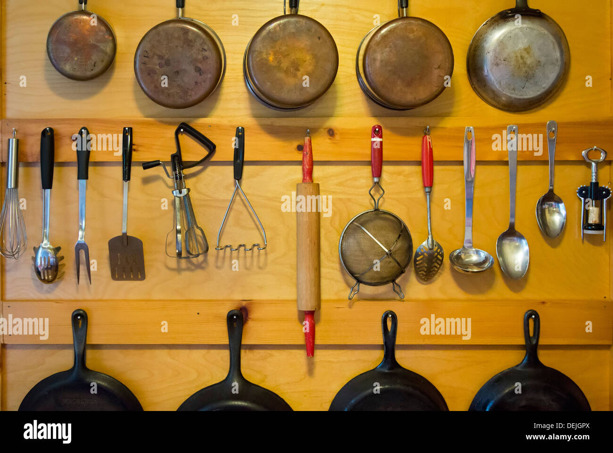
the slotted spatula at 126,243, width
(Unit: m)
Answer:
0.067m.
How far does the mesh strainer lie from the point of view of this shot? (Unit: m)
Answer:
1.032m.
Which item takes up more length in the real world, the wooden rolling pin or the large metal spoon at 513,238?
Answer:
The wooden rolling pin.
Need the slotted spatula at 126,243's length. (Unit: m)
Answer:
0.308m.
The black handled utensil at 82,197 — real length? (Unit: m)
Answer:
0.311m.
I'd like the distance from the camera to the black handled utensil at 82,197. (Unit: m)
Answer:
1.023m.
